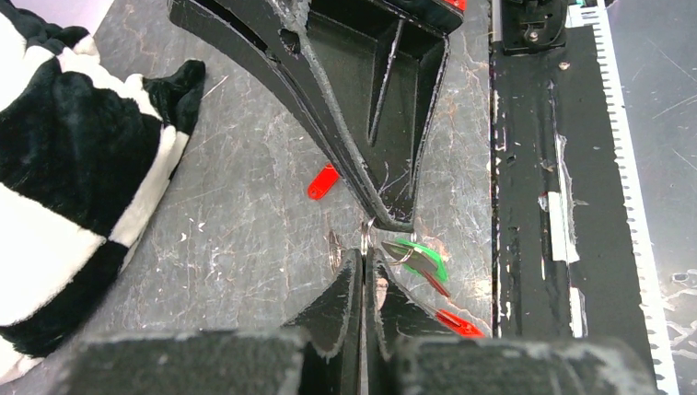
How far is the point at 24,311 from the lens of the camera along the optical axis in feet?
1.35

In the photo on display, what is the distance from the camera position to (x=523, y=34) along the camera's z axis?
46.0 cm

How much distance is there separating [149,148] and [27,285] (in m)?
0.18

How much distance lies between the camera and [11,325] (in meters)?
0.42

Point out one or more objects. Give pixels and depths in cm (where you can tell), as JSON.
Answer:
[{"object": "small red-headed key", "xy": [323, 181], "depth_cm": 45.2}, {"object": "keyring", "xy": [367, 233]}, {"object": "green-headed key", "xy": [426, 261]}]

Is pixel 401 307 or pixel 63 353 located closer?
pixel 401 307

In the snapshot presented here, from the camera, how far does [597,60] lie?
1.390 feet

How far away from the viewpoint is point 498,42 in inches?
18.83

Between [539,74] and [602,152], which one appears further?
[539,74]

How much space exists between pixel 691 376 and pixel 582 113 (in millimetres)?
252

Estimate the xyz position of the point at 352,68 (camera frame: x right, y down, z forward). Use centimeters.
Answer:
(0.2, -4.9, 15.4)

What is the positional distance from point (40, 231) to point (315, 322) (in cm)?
43.1

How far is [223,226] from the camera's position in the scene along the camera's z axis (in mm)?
470

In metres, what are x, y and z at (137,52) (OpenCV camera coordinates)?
(-0.357, -0.245, 0.699)

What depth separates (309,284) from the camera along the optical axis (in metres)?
0.40

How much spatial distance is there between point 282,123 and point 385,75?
38.3cm

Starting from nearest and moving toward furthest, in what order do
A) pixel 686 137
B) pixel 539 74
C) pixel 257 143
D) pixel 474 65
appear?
pixel 686 137, pixel 539 74, pixel 474 65, pixel 257 143

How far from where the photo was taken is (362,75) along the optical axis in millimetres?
156
